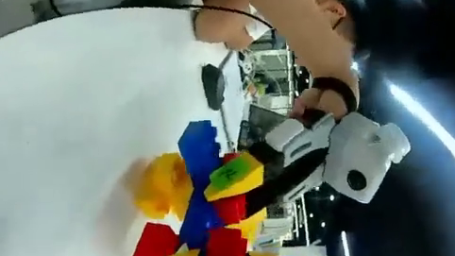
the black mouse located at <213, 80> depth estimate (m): 0.373
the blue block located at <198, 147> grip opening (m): 0.028
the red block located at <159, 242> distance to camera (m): 0.121
